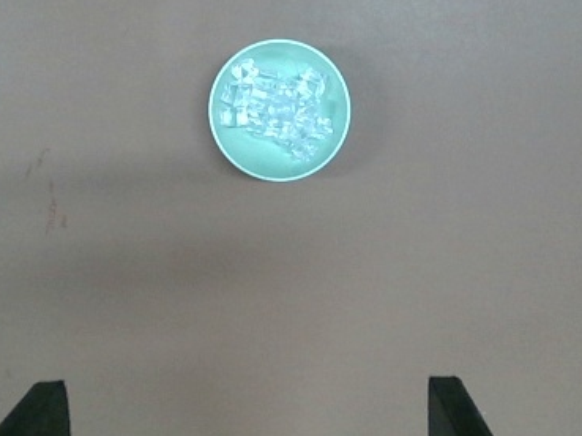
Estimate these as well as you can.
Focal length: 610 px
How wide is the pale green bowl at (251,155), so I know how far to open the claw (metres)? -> Approximately 0.135 m.
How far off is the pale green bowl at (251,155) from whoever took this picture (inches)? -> Approximately 23.9 in.
